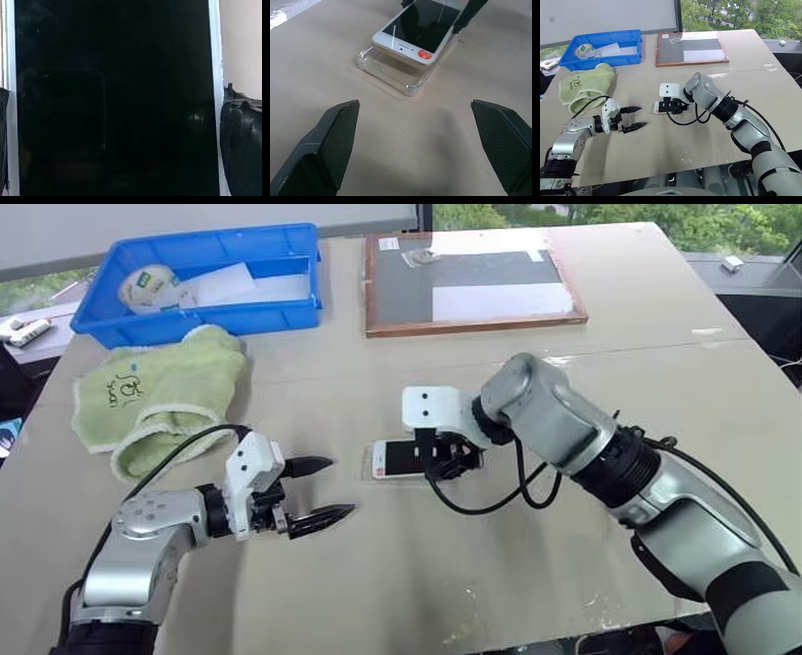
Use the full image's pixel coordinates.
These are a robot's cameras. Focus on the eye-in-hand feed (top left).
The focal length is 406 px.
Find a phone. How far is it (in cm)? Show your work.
Pixel: (109, 56)
Endpoints: (2, 74), (222, 64)
Size in the image = √((222 − 2)² + (74 − 64)²) = 220 px
Physical size ≈ 5.4 cm
Distance = focal length × physical size / size in the image = 406 × 5.4 / 220 = 10.0 cm
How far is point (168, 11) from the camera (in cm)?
10.1
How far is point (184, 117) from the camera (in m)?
0.098
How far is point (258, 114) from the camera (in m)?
0.080
